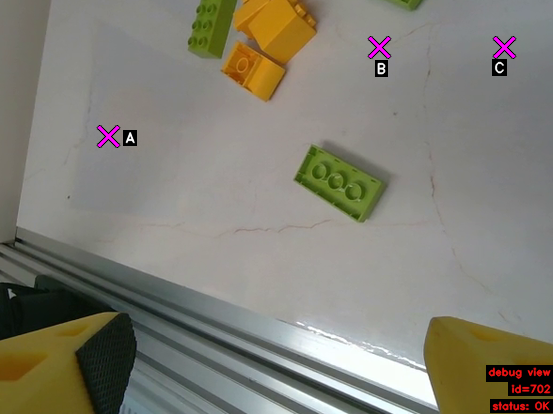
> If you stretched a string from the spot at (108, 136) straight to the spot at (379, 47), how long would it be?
around 0.364 metres
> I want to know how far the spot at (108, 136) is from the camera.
around 0.479 metres
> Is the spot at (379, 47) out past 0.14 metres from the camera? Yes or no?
yes
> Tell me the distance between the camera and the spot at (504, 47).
around 0.220 metres
